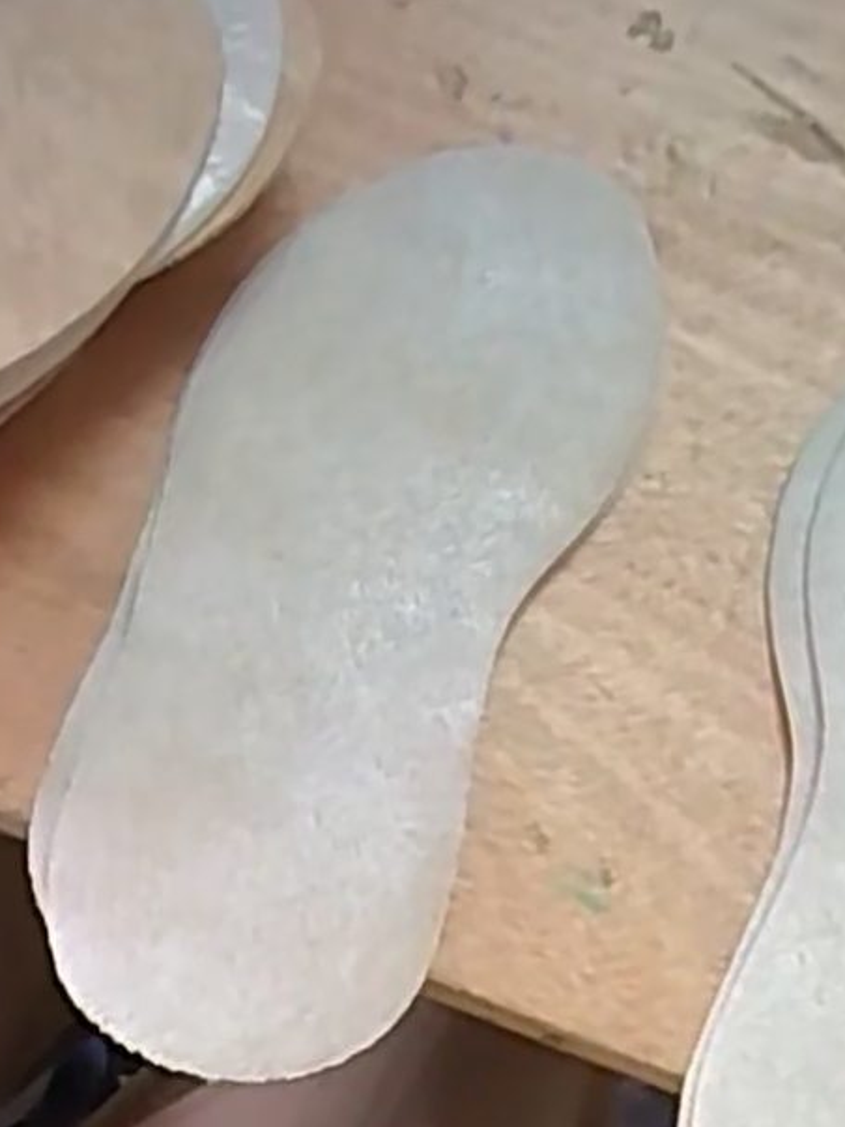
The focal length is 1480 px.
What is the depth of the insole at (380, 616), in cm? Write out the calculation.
Endpoints: (525, 148), (153, 1066)
Actual size ~ 22.5 cm
Size in the image = sqrt((525 - 153)**2 + (1066 - 148)**2) = 991 px
Depth = focal length * actual size / size in the image = 1480 * 22.5 / 991 = 33.6 cm
